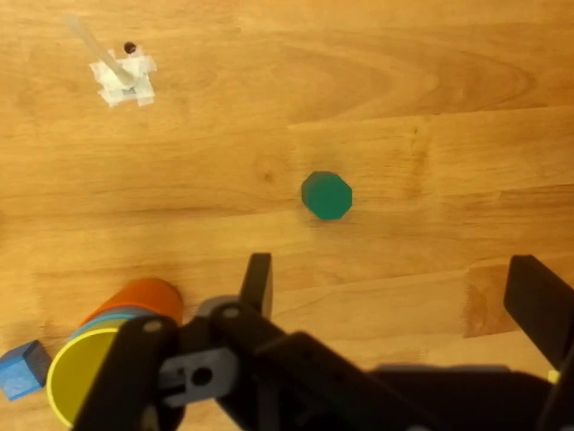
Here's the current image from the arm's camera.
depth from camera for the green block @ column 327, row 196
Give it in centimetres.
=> 36.0 cm
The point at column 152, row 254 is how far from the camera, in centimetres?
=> 39.2 cm
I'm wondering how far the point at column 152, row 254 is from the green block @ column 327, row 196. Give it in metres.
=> 0.163 m
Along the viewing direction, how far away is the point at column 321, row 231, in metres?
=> 0.407 m
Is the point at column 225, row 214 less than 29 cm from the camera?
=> No
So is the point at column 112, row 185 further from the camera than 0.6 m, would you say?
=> No
